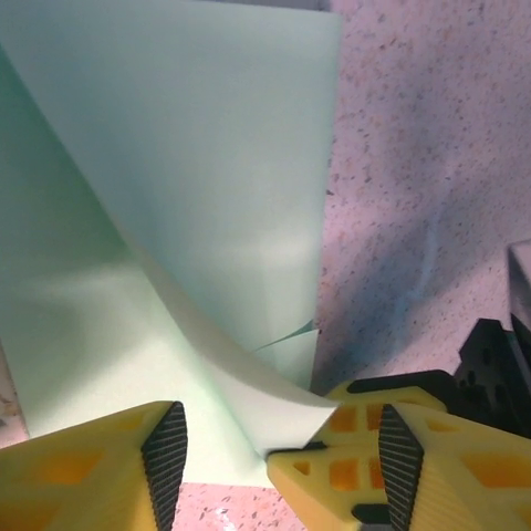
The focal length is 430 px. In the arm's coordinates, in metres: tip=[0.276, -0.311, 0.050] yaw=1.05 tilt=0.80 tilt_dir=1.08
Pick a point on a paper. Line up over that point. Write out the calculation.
Paper: at (95, 347)
Where the gripper would land: (181, 347)
Error right in the image ≈ -0.021 m
Error up in the image ≈ 0.011 m
Image right, in the arm's axes = (cos(yaw), sin(yaw)) = (cos(1.05), sin(1.05)) = (0.498, 0.867)
Image up, in the arm's axes = (-sin(yaw), cos(yaw)) = (-0.867, 0.498)
Move = error right × image right + error up × image up = -0.021 × (0.498, 0.867) + 0.011 × (-0.867, 0.498) = (-0.020, -0.013) m
New position = tip + move = (0.276, -0.311) + (-0.020, -0.013) = (0.256, -0.324) m
Length of the move = √((-0.020)² + (-0.013)²) = 0.024 m
Lined up already (within 0.02 m)? 0.024 ≥ 0.02, so no
